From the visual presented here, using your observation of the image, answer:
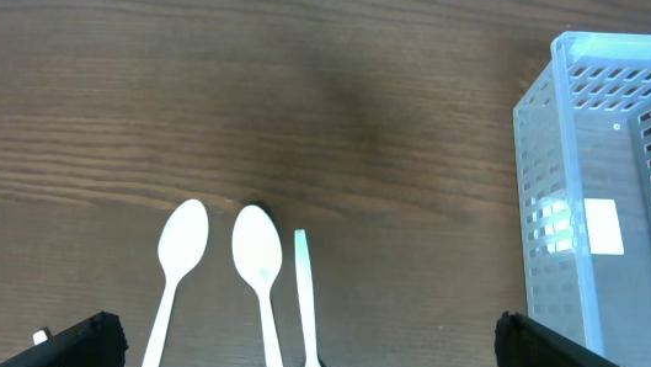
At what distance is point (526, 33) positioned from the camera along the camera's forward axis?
39.0cm

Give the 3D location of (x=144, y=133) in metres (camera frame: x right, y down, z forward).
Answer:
(-0.159, -0.044, 0.344)

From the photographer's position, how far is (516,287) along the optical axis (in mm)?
317

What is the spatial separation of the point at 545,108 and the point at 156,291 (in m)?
0.32

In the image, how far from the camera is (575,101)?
34.8 centimetres

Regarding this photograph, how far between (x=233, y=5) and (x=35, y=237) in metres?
0.27

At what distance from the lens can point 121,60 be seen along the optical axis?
36.5 cm

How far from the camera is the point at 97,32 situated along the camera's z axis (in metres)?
0.37

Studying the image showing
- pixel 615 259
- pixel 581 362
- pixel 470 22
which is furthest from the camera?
pixel 470 22

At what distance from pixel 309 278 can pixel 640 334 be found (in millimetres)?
253

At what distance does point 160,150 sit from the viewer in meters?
0.34

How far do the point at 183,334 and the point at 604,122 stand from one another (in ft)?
1.29

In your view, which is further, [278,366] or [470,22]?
[470,22]

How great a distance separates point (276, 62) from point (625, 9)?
34.2 cm

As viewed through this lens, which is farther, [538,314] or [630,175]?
[630,175]

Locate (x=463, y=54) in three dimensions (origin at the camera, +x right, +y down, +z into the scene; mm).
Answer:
(128, -119, 381)

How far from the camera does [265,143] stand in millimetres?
346

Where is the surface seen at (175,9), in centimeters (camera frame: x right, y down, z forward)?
(-14.7, -17.0, 38.5)

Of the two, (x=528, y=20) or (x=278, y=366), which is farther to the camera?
(x=528, y=20)

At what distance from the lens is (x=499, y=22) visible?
0.39 metres

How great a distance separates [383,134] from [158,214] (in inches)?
7.97

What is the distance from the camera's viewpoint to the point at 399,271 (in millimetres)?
317

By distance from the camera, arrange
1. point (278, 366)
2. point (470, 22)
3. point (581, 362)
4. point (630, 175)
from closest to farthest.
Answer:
point (581, 362) < point (278, 366) < point (630, 175) < point (470, 22)
